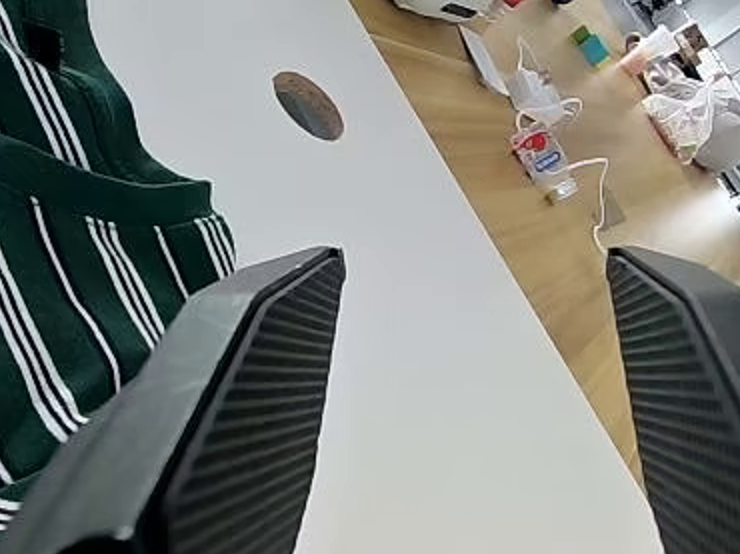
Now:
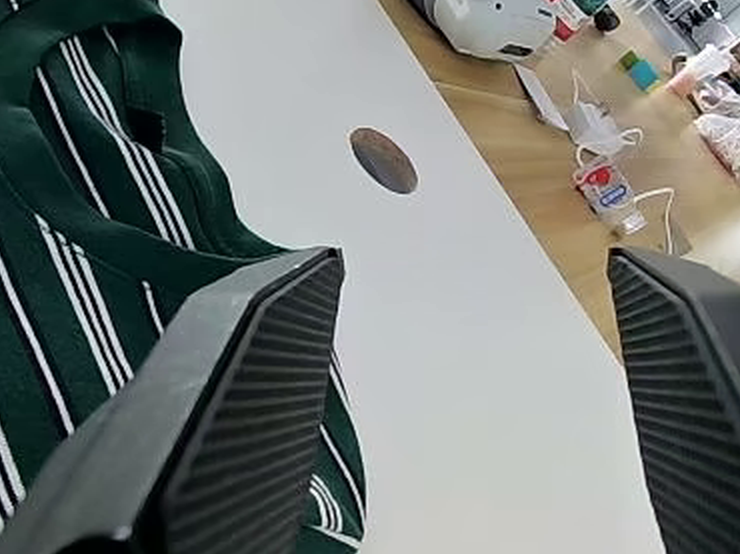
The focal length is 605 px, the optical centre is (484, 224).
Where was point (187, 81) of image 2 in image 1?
[91, 3]
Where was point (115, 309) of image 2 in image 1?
[0, 222]
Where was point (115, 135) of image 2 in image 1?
[9, 50]
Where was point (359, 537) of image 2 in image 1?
hidden
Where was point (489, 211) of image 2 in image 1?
[417, 165]
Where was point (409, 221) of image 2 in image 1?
[330, 166]
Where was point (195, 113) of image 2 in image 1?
[99, 35]
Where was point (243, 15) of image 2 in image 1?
out of view
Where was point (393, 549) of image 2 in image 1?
hidden
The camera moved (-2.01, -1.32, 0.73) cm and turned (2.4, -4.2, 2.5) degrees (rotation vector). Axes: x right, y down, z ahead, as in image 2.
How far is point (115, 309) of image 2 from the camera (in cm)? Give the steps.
Same point in image 1: (0, 222)
Lens distortion: small
With the camera's turn undone = (0, 222) rotated by (-2.4, 4.2, -2.5) degrees = (69, 266)
Parallax in x = 69 - 115 = -46 px
Pixels from centre = 69 - 484 = -415 px
Depth = (focal length * move right - pixels from centre * move ahead) / parallax = (605 * (-2.01) - (-415) * 0.73) / (-46) = (-1216.05 - (-302.95)) / (-46) = -913.1 / (-46) = 19.9 cm
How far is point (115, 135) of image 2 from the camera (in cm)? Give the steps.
Same point in image 1: (9, 50)
Lens distortion: small
With the camera's turn undone = (9, 50) rotated by (-2.4, 4.2, -2.5) degrees = (75, 104)
Parallax in x = 75 - 115 = -40 px
Pixels from centre = 75 - 484 = -409 px
Depth = (focal length * move right - pixels from centre * move ahead) / parallax = (605 * (-2.01) - (-409) * 0.73) / (-40) = (-1216.05 - (-298.57)) / (-40) = -917.48 / (-40) = 22.9 cm
